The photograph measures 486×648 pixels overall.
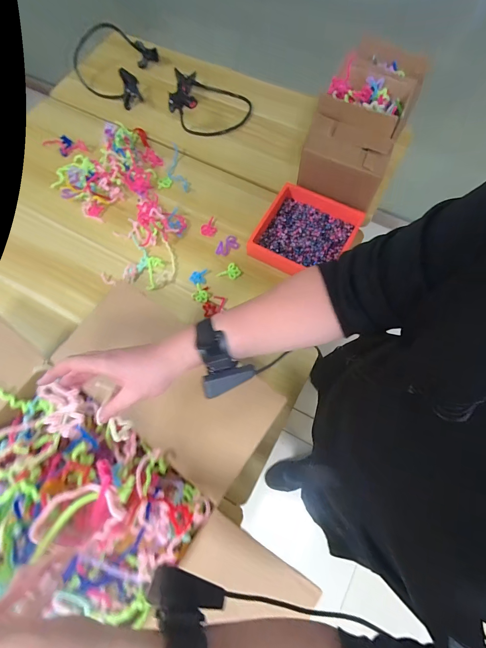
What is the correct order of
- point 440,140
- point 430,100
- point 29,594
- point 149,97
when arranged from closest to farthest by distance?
point 29,594 → point 430,100 → point 440,140 → point 149,97

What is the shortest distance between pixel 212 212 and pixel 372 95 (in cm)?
53.4

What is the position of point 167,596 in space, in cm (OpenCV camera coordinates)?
(-6.9, 24.9, 27.9)

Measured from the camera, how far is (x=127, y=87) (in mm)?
1163

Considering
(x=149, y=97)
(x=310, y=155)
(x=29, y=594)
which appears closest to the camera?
(x=29, y=594)

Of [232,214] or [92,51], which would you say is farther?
[92,51]

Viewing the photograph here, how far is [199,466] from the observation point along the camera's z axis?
526mm

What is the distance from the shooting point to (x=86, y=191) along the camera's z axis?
955 mm

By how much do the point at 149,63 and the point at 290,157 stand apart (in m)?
0.809

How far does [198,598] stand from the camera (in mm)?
293

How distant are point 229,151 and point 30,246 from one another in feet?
2.412

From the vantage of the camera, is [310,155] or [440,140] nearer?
[310,155]

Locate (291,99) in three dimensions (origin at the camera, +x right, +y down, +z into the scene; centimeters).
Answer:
(19.1, -88.4, 120.6)

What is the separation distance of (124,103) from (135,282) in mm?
814

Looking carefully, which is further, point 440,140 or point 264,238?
point 440,140

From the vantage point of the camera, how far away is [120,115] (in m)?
1.225

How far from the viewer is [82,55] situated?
123.5 cm

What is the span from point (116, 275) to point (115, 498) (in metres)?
0.710

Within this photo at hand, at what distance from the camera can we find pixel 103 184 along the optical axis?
95.9cm

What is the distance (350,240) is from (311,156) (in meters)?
0.254

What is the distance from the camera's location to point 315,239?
0.870 metres

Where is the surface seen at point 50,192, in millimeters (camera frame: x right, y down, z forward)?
(-642, -436, 1017)

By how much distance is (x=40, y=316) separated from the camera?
2.858 feet
